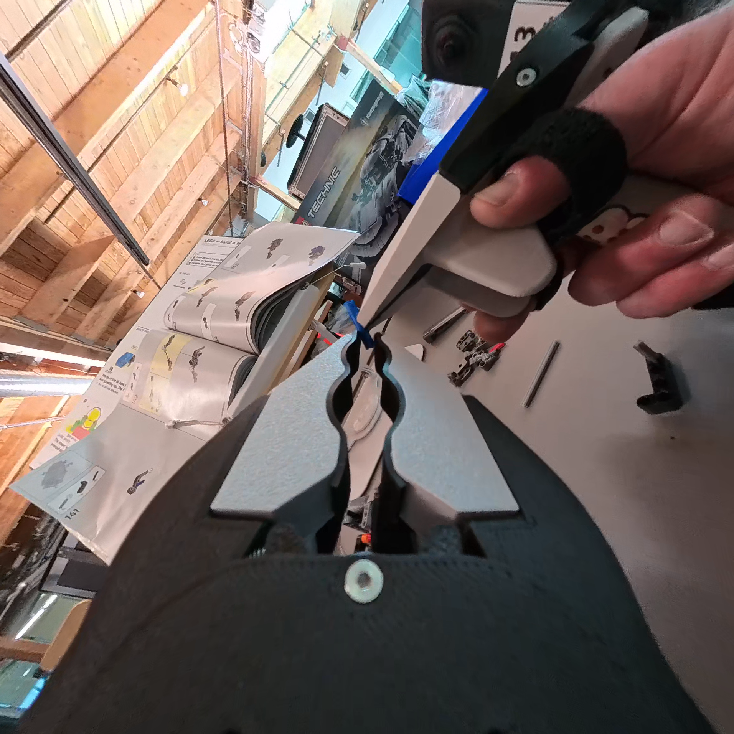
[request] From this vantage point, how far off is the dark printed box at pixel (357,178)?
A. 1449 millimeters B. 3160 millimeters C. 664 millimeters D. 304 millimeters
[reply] C.
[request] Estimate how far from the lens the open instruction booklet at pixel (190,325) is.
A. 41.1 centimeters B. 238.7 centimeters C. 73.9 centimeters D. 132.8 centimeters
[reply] A.
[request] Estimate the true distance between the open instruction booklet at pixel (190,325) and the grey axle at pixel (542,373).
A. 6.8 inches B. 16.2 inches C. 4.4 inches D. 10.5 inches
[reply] B.
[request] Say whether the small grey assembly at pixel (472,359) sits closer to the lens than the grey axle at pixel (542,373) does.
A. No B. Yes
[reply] A.
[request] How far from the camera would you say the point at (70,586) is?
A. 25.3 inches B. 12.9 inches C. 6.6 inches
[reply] A.
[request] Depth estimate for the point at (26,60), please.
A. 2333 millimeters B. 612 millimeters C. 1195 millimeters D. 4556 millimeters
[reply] A.
